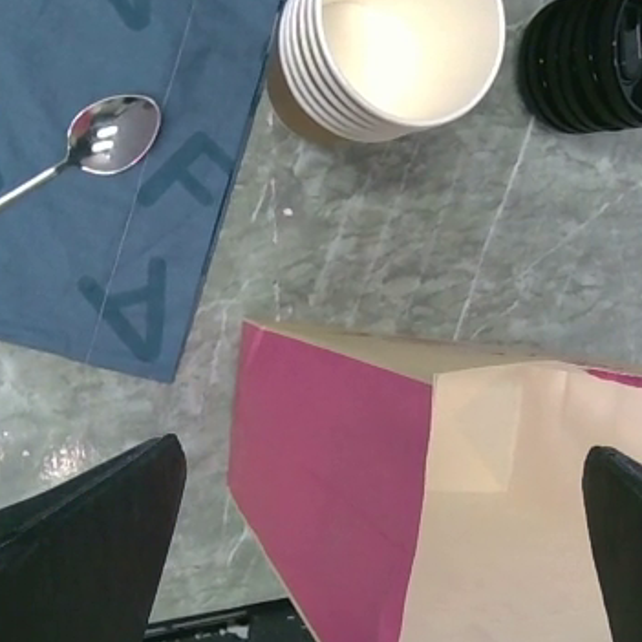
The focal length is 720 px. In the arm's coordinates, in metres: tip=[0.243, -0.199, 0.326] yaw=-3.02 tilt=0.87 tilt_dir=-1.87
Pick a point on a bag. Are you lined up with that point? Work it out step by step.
Bag: at (405, 472)
Going straight down, the gripper lands at: (176, 346)
Offset right in the picture ≈ 0.032 m
Offset up in the picture ≈ -0.019 m
Picture right, in the arm's axes = (cos(yaw), sin(yaw)) = (cos(-3.02), sin(-3.02)) = (-0.993, -0.121)
Picture up, in the arm's axes = (-sin(yaw), cos(yaw)) = (0.121, -0.993)
Move = offset right * picture right + offset up * picture up = 0.032 * (-0.993, -0.121) + (-0.019) * (0.121, -0.993) = (-0.034, 0.015) m
Target = tip + move = (0.243, -0.199) + (-0.034, 0.015) = (0.209, -0.184) m
Length of the move = sqrt((-0.034)^2 + 0.015^2) = 0.037 m
Lined up (within 0.02 m)? 0.037 >= 0.02, so no
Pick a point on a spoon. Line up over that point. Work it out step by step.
Spoon: at (112, 130)
Going straight down, the gripper lands at: (176, 346)
Offset right in the picture ≈ -0.034 m
Offset up in the picture ≈ 0.120 m
Picture right, in the arm's axes = (cos(yaw), sin(yaw)) = (cos(-3.02), sin(-3.02)) = (-0.993, -0.121)
Picture up, in the arm's axes = (-sin(yaw), cos(yaw)) = (0.121, -0.993)
Move = offset right * picture right + offset up * picture up = -0.034 * (-0.993, -0.121) + 0.120 * (0.121, -0.993) = (0.048, -0.115) m
Target = tip + move = (0.243, -0.199) + (0.048, -0.115) = (0.291, -0.314) m
Length of the move = sqrt(0.048^2 + (-0.115)^2) = 0.125 m
Lined up already (within 0.02 m)? 0.125 >= 0.02, so no
